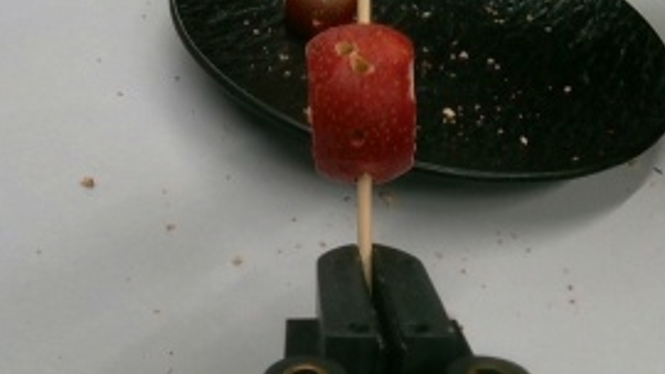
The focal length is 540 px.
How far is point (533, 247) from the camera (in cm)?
17.6
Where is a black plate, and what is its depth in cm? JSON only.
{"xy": [550, 77], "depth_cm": 22.3}
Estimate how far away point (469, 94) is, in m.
0.21
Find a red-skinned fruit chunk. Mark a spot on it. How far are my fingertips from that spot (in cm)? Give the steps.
Where the fingertips would meet: at (353, 296), depth ≈ 11.4 cm
Red-skinned fruit chunk: at (360, 104), depth ≈ 8.7 cm
Ahead = object depth − fingertip depth = 8.7 − 11.4 = -2.7 cm
Right of the fingertips ≈ -0.1 cm
Down from the fingertips ≈ -3.3 cm
Distance = √(ahead² + right² + down²) = √((-2.7)² + (-0.1)² + (-3.3)²) = 4.3 cm
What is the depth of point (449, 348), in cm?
7.8
